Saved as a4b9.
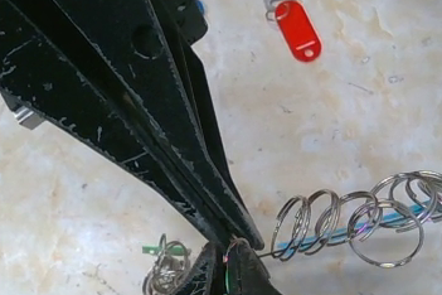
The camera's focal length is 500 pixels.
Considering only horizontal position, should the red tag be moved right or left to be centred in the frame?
left
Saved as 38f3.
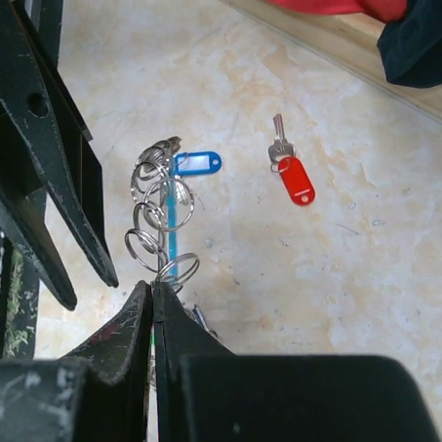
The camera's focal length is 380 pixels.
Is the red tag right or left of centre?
right
